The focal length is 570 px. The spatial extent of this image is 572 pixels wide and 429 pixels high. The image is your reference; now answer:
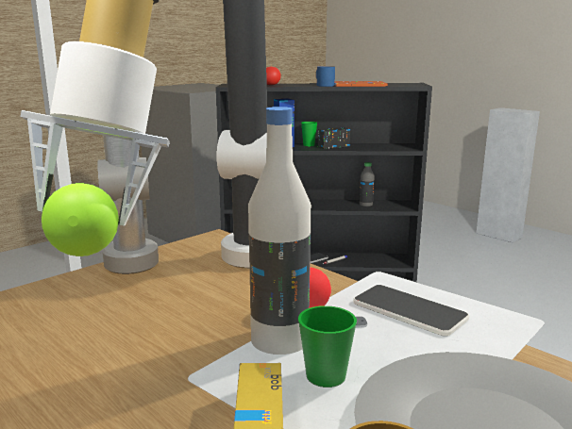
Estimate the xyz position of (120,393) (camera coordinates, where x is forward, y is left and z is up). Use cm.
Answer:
(63.1, 18.6, -20.2)

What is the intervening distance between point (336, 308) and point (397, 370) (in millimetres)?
98

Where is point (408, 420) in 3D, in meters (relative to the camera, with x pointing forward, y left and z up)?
(0.584, -0.125, -0.212)

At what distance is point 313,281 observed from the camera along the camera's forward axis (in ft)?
2.606

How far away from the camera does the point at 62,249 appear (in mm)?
469

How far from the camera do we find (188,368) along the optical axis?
2.236 ft

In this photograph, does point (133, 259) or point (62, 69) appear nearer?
point (62, 69)

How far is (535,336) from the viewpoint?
8.379 ft

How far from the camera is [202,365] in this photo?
2.256ft

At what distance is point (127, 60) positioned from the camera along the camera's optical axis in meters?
0.460

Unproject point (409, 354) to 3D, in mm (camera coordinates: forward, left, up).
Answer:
(716, -154, -175)

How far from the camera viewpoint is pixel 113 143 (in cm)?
91.0

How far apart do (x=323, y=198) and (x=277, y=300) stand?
78.56 inches

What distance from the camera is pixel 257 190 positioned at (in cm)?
67.4

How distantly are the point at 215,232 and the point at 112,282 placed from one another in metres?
0.285

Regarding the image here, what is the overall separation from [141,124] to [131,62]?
0.052 m

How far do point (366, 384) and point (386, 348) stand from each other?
11.1 centimetres

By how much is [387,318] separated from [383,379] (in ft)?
0.578

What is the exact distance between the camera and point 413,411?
600 mm
